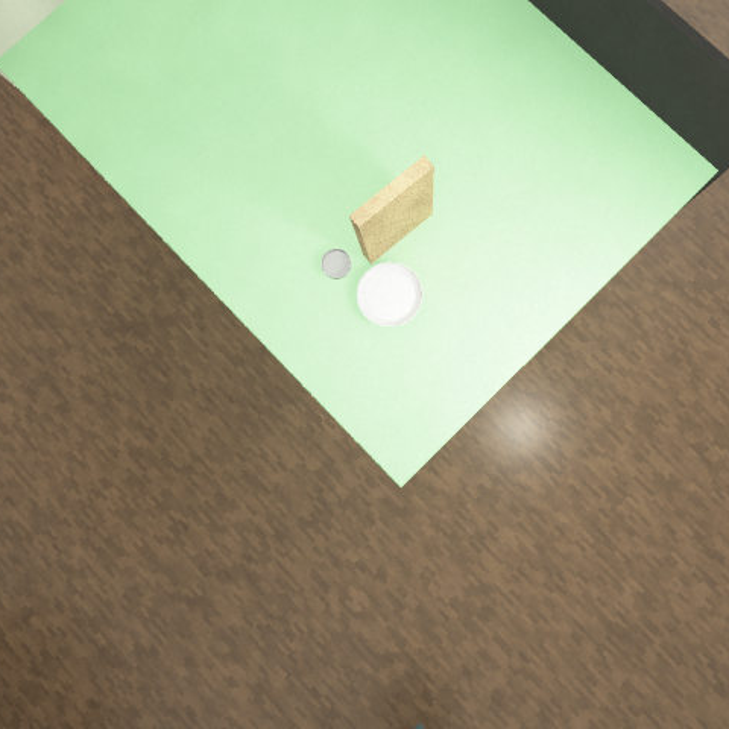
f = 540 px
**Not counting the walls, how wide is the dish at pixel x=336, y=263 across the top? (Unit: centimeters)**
6.1

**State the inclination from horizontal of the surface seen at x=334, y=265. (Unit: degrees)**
1

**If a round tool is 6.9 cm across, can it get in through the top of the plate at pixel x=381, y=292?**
Yes

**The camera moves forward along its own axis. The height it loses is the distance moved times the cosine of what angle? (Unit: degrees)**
9

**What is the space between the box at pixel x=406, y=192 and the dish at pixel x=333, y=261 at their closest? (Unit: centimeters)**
2.8

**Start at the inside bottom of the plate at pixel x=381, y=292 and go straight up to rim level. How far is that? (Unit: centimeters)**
1.2

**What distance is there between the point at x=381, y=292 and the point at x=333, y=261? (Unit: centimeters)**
12.3

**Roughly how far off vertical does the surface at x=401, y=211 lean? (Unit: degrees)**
0

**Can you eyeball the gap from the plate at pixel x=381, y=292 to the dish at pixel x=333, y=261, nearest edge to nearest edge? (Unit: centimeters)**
3.2

